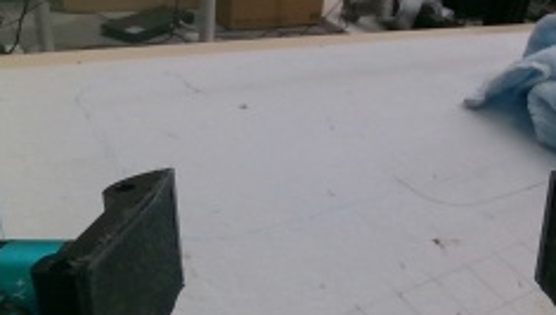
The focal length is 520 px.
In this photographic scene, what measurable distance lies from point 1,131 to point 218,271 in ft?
0.51

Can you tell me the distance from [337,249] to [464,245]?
0.204 ft

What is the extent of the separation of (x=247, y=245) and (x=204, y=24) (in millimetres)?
1919

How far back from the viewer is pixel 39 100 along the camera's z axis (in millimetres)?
315

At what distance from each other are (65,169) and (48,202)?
0.087 feet

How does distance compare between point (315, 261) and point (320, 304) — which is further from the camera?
point (315, 261)

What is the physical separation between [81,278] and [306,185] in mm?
200

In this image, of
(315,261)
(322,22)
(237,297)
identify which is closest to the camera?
(237,297)

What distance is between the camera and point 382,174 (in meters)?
0.28

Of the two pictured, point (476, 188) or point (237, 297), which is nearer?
point (237, 297)

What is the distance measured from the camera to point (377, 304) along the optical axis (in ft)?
0.64

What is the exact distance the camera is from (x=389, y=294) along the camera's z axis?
0.660 ft

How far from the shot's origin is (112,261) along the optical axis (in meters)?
0.07

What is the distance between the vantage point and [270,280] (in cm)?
20.2

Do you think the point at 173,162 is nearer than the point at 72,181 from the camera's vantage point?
No

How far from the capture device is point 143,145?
28.0 centimetres

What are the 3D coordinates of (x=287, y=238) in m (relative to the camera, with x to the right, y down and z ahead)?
(0.005, 0.036, 0.225)

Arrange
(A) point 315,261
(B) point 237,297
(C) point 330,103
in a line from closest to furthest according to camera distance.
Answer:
(B) point 237,297 → (A) point 315,261 → (C) point 330,103

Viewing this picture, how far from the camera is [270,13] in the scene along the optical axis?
99.57 inches

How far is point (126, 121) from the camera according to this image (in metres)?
0.30

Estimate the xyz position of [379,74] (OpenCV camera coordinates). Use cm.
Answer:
(8.2, -6.6, 41.1)

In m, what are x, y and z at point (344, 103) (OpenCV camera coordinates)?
(0.047, -0.037, 0.356)

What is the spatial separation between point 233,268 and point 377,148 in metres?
0.14
